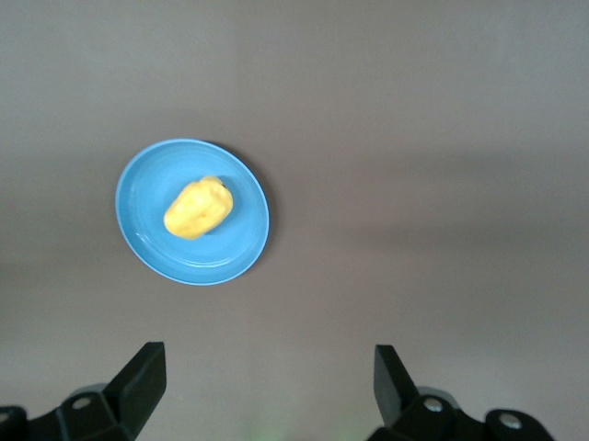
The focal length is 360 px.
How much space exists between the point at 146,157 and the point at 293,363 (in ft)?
1.211

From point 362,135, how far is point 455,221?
0.549 ft

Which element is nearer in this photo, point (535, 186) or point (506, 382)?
point (535, 186)

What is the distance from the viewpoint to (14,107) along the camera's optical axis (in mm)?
444

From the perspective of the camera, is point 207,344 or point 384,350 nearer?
point 384,350

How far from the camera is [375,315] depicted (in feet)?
1.692

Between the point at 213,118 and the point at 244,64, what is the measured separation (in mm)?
72

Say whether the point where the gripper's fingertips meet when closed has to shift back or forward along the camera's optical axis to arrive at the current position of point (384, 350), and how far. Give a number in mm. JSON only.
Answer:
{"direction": "back", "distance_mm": 25}

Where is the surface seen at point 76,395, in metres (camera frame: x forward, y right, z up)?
(0.108, -0.068, -0.053)

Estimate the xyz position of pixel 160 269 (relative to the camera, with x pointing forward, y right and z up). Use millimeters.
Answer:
(493, -189, -66)

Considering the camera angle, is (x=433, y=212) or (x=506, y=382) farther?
(x=506, y=382)

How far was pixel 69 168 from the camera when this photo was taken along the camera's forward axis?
467 mm

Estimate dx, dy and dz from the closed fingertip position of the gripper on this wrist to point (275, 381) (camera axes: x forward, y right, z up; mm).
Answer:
(406, -23, -197)

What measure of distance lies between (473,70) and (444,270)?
0.833 ft

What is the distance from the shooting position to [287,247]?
48.7cm

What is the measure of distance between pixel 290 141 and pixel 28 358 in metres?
0.560

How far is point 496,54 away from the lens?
0.394 metres

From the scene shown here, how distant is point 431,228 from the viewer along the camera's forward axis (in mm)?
467

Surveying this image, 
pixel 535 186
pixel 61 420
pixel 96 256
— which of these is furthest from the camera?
pixel 96 256

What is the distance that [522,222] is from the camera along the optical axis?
45.7 centimetres

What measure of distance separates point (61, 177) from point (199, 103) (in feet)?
0.717

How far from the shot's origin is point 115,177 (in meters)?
0.468

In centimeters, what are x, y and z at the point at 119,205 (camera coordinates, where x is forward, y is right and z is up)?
(45.7, -22.9, 2.1)

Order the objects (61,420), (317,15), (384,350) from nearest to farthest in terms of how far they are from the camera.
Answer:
(61,420) → (384,350) → (317,15)

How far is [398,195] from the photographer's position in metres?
0.454

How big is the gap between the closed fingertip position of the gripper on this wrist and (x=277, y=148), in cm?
31.8

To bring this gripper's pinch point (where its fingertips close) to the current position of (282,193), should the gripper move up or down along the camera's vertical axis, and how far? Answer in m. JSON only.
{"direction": "up", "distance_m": 0.097}
